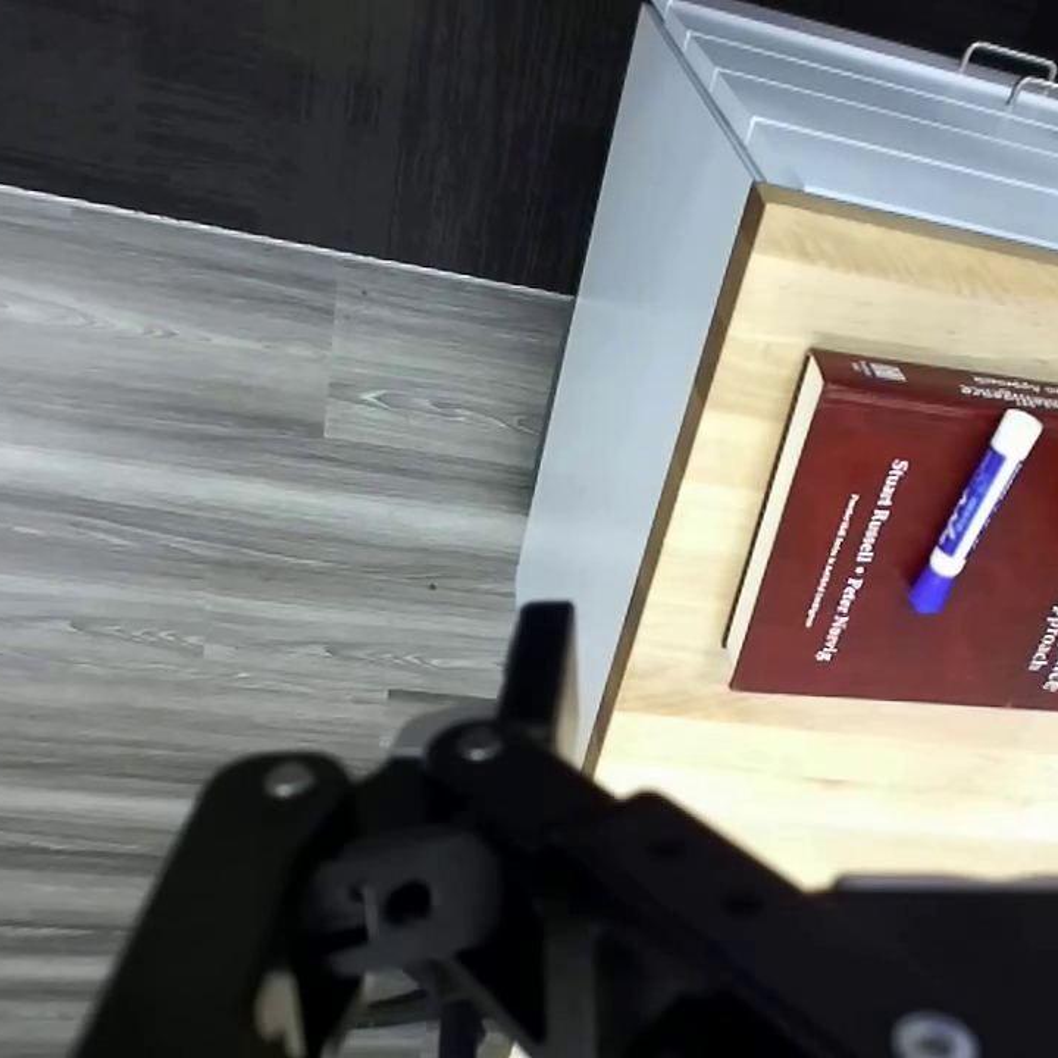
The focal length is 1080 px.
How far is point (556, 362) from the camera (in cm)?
146.6
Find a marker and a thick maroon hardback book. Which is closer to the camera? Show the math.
Marker: pixel (1017, 431), depth ~ 51.7 cm
Thick maroon hardback book: pixel (1017, 648), depth ~ 62.1 cm
Depths: 51.7 < 62.1
Answer: marker
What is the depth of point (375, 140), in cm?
127.0
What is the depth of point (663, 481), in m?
0.615
